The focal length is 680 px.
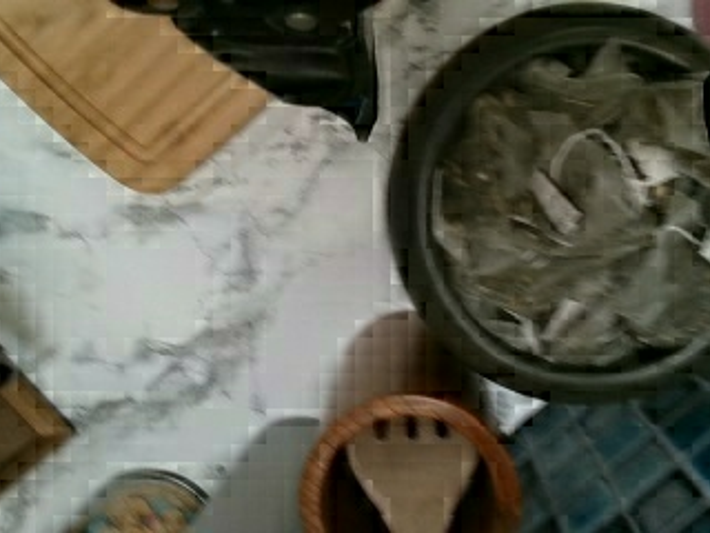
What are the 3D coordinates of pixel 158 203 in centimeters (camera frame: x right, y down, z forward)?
(-11.7, -3.8, 42.1)

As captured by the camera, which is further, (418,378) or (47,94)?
(47,94)

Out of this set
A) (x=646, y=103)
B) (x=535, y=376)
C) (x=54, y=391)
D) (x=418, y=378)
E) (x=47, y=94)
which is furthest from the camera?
(x=54, y=391)

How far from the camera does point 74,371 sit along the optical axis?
17.50 inches

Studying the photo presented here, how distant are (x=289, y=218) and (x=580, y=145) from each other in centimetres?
22.8

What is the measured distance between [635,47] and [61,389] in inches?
15.13

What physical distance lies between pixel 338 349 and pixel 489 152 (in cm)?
19.8

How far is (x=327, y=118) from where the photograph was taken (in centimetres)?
40.4

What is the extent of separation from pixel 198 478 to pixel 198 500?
1.5 centimetres

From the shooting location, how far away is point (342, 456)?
0.33 m

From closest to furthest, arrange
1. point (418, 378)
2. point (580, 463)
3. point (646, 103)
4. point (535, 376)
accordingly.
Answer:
1. point (646, 103)
2. point (535, 376)
3. point (418, 378)
4. point (580, 463)

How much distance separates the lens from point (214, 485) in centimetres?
44.8

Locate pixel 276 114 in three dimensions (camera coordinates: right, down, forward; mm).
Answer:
(-46, -89, 405)

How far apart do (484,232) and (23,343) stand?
0.32 metres

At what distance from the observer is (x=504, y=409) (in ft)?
1.40

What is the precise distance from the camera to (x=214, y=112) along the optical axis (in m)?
0.39

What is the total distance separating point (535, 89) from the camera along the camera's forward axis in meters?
0.25

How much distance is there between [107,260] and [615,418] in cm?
31.1

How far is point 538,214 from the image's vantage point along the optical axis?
9.86 inches

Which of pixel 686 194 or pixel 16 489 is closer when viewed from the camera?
pixel 686 194

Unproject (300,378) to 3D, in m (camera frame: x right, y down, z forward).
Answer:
(-0.034, 0.070, 0.431)

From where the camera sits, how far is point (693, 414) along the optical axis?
0.32 meters

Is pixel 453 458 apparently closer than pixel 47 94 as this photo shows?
Yes
